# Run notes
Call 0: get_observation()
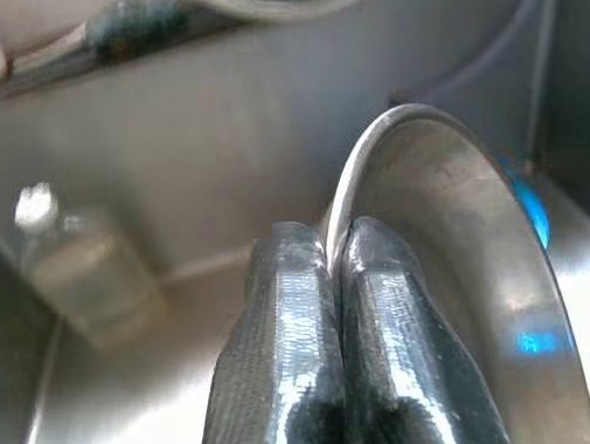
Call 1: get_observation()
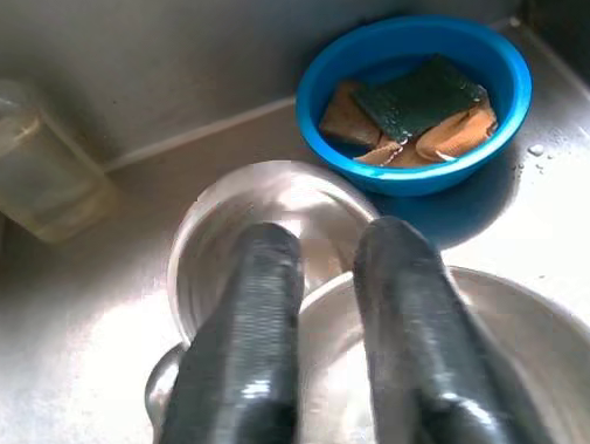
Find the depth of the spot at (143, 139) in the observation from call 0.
about 37.5 cm

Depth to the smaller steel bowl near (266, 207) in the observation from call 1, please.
about 30.6 cm

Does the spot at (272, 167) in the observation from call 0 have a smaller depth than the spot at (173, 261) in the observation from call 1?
no

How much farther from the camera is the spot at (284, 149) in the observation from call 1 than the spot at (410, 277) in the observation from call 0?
31.3 cm

